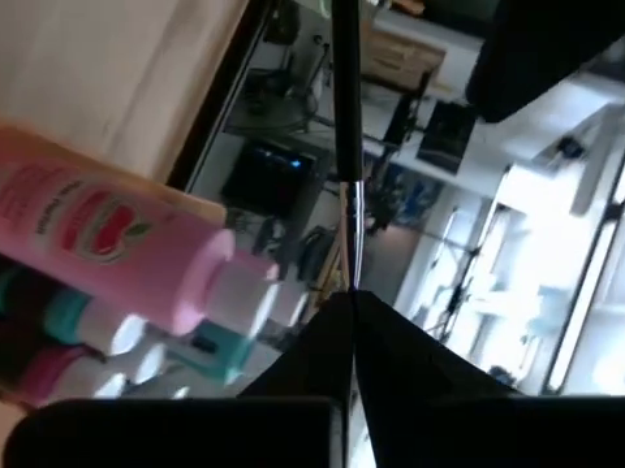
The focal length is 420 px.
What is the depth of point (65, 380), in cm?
20.2
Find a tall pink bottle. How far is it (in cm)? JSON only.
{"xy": [98, 234], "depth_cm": 16.2}
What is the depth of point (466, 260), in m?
3.854
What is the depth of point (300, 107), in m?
1.894
